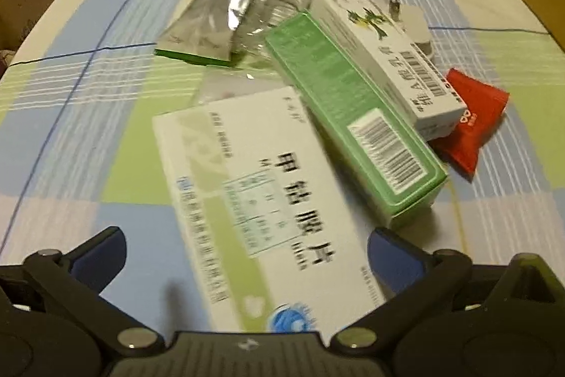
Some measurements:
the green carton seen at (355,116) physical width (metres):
0.032
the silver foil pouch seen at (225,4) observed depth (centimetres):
29.7
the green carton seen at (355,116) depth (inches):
6.3
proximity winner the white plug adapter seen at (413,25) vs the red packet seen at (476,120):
red packet
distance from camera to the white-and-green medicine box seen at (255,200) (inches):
5.9
